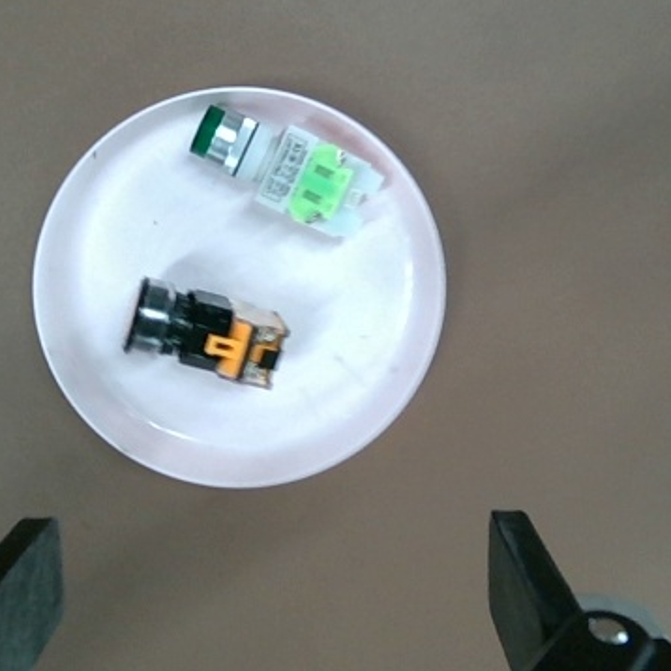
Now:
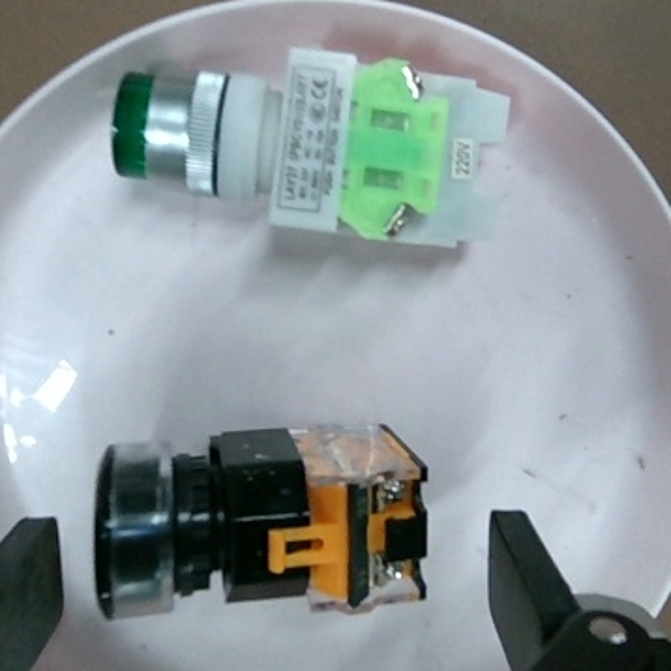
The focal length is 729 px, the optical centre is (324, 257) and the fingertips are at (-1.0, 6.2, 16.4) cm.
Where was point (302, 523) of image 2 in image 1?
[226, 336]
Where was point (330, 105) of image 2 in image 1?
[299, 156]
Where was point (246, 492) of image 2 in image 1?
[204, 315]
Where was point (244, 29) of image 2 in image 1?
[271, 103]
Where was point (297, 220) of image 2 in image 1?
[267, 202]
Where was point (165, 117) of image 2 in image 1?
[223, 134]
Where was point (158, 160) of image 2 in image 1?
[214, 151]
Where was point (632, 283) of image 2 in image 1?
[415, 283]
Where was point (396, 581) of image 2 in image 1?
[257, 378]
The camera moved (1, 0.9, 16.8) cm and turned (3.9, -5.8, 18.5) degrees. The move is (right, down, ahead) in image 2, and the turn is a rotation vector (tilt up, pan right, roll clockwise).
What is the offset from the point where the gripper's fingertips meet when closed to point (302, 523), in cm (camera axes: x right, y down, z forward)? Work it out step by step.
Match in image 1: (226, 336)
Lens distortion: small
With the camera's turn undone = (226, 336) rotated by (-3.9, 5.8, -18.5) degrees = (337, 401)
Disparity in y = 401 - 523 = -122 px
Pixels from centre = 401 - 257 = 144 px
Depth = (focal length * move down - pixels from centre * move ahead) / disparity = (729 * 0.9 - 144 * 16.8) / (-122) = (656.1 - 2419.2) / (-122) = -1763.1 / (-122) = 14.5 cm
Right of the camera = (x - centre x) * depth / focal length = (302 - 324) * 14.5 / 729 = -0.4 cm
Down from the camera = (y - centre y) * depth / focal length = (523 - 257) * 14.5 / 729 = 5.3 cm
From the fingertips = (right, down, depth) - fingertips = (-0.4, 5.3, 14.5) - (-1.0, 6.2, 16.4) = (0.6, -0.9, -1.9) cm
Would closing now pinch that exact spot? maybe
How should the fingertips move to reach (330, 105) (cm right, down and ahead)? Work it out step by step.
Match in image 1: (299, 156)
Lens distortion: small
With the camera's turn undone = (299, 156) rotated by (-3.9, 5.8, -18.5) degrees = (349, 207)
Disparity in y = 207 - 105 = 102 px
Pixels from centre = 207 - 257 = -50 px
Depth = (focal length * move down - pixels from centre * move ahead) / disparity = (729 * 0.9 - (-50) * 16.8) / 102 = (656.1 - (-840)) / 102 = 1496.1 / 102 = 14.7 cm
Right of the camera = (x - centre x) * depth / focal length = (330 - 324) * 14.7 / 729 = 0.1 cm
Down from the camera = (y - centre y) * depth / focal length = (105 - 257) * 14.7 / 729 = -3.1 cm
From the fingertips = (right, down, depth) - fingertips = (0.1, -3.1, 14.7) - (-1.0, 6.2, 16.4) = (1.1, -9.3, -1.7) cm
Would closing now pinch that exact spot? no
